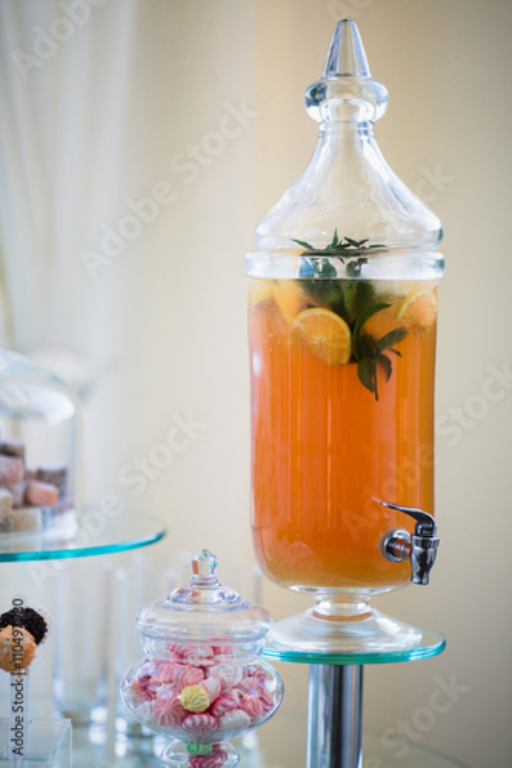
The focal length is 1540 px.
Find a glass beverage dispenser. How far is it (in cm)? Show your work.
Location: (343, 375)
Edges: (339, 652), (348, 20)
Apparent span = √((348 - 339)² + (652 - 20)²) = 632 px
Actual span ≈ 62.3 cm
Distance from the camera = focal length × actual span / apparent span = 1540 × 62.3 / 632 = 151.8 cm
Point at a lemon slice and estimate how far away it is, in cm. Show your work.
Location: (325, 335)
Edges: (305, 311), (348, 360)
Apparent span = √((348 - 305)² + (360 - 311)²) = 65 px
Actual span ≈ 6.3 cm
Distance from the camera = focal length × actual span / apparent span = 1540 × 6.3 / 65 = 149.3 cm
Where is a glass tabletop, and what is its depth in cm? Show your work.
Location: (357, 658)
Edges: (265, 658), (445, 647)
Apparent span = √((445 - 265)² + (658 - 647)²) = 180 px
Actual span ≈ 17.9 cm
Distance from the camera = focal length × actual span / apparent span = 1540 × 17.9 / 180 = 153.1 cm
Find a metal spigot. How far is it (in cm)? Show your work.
Location: (412, 544)
Edges: (398, 504), (422, 582)
Apparent span = √((422 - 398)² + (582 - 504)²) = 82 px
Actual span ≈ 7.8 cm
Distance from the camera = focal length × actual span / apparent span = 1540 × 7.8 / 82 = 146.5 cm
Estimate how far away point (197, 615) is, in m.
1.58
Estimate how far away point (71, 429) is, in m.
1.93
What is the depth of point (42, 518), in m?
1.80
